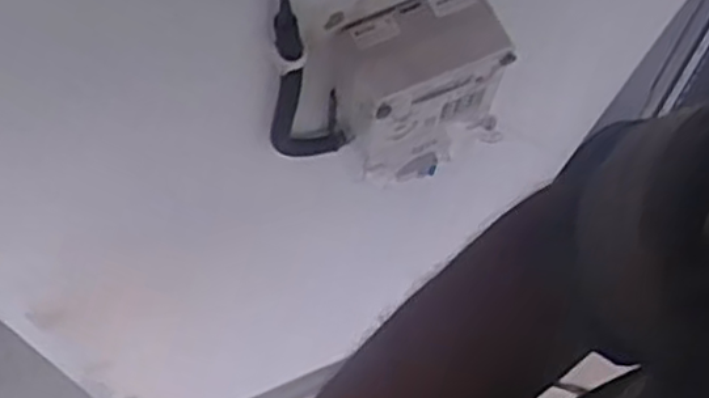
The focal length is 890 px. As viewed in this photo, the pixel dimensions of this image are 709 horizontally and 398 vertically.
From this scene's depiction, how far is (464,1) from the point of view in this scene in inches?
31.31

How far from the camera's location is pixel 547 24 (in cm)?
98.7

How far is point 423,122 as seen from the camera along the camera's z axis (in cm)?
82.1

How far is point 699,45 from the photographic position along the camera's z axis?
1.152m

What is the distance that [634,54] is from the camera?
114.4 centimetres

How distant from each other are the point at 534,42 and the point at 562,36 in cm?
5.2

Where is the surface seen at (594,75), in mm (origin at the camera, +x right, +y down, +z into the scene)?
(303, -155, 1172)

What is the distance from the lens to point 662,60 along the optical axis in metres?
1.172

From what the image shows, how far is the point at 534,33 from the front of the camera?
3.232 feet

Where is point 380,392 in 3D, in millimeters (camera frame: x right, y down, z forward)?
(13, 98, 443)

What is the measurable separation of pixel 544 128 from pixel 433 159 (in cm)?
39.0

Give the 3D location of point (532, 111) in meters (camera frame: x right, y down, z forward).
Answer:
(0.230, -0.111, 1.188)

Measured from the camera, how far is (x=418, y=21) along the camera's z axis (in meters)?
0.777

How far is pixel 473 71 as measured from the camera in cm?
78.1

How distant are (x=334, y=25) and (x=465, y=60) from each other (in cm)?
11.8
